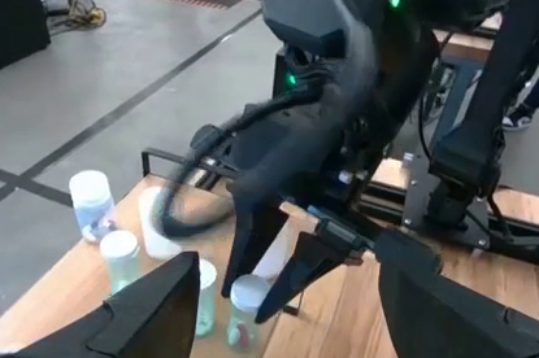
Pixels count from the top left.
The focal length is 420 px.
For a two-finger grasp, how wide is the white cap near (250,288) in meters?
=> 0.023 metres
